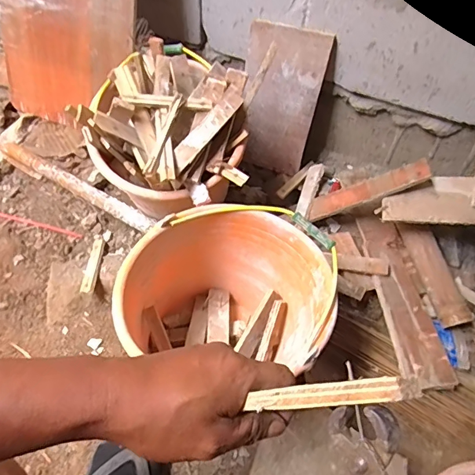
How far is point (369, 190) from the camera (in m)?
0.870
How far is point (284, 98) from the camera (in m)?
0.921
